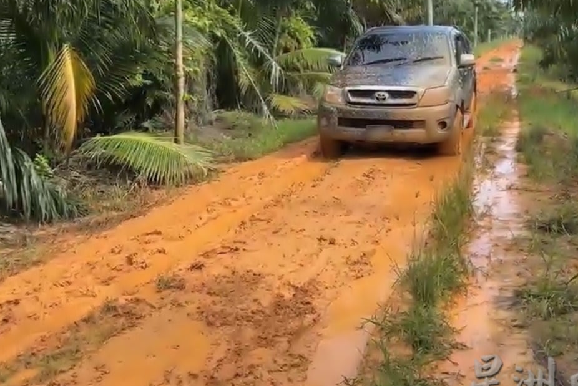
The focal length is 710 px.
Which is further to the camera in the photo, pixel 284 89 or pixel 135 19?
pixel 284 89

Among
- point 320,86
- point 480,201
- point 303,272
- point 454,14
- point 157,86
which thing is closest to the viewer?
point 303,272

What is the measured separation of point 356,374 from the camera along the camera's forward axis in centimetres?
390

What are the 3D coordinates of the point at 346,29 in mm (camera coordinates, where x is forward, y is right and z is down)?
(21650, 1744, -4993)

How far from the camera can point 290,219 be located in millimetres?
6933

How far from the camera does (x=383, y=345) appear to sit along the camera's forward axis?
407 cm

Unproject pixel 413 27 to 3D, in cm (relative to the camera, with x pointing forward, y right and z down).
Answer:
(1071, 188, -250)

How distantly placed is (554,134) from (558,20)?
4.70m

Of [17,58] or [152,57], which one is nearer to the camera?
[17,58]

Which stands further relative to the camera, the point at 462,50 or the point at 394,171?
the point at 462,50

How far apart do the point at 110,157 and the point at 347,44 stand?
15.0m

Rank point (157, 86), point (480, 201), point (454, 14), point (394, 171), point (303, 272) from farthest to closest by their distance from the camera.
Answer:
point (454, 14) > point (157, 86) > point (394, 171) > point (480, 201) > point (303, 272)

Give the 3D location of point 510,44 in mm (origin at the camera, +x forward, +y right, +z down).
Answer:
(56581, 17650, -11849)

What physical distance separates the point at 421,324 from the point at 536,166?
4.97 metres

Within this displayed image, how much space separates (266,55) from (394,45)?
4110mm

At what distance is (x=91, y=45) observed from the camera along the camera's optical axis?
8.94 m

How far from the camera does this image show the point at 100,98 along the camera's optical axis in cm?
991

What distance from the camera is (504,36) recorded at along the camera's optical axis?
255ft

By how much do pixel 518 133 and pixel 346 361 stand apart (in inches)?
330

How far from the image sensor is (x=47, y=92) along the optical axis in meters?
7.96

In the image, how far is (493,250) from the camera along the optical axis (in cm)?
573

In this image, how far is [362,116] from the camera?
9098mm

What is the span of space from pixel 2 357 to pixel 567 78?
21521 millimetres
